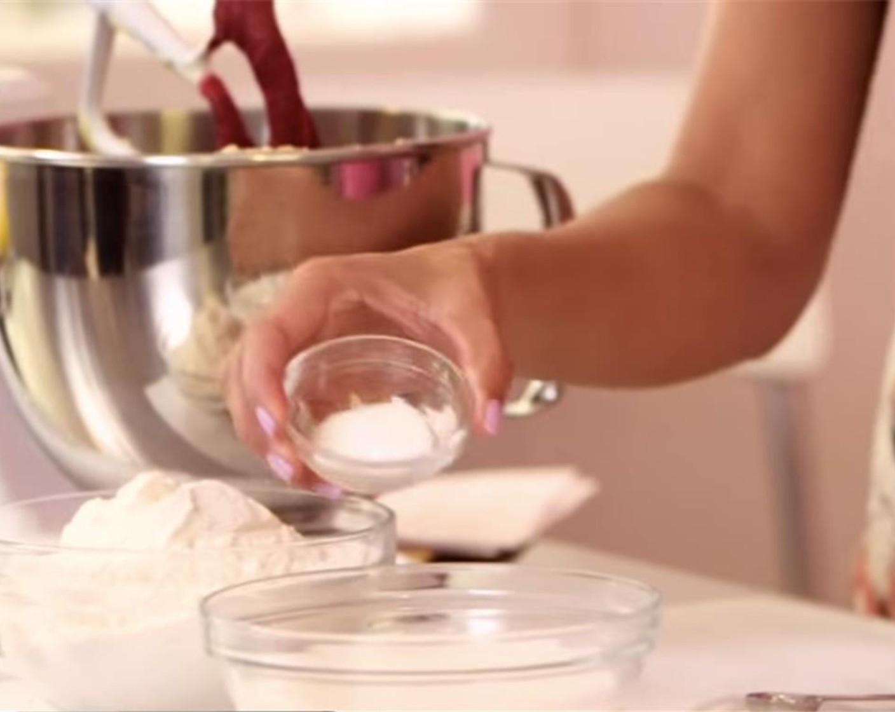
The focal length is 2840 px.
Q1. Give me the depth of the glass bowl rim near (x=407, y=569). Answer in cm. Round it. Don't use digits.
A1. One hundred four centimetres.

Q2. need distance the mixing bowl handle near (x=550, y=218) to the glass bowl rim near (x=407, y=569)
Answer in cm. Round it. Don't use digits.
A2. Thirty-three centimetres.

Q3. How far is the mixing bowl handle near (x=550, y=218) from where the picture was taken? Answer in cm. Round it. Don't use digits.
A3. One hundred thirty-three centimetres.

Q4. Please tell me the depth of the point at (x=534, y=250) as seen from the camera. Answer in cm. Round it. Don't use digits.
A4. One hundred twenty-seven centimetres.

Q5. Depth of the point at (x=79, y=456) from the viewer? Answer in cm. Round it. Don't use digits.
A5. One hundred eighteen centimetres.

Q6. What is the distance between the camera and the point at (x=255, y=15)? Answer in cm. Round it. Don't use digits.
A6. One hundred twenty-five centimetres.

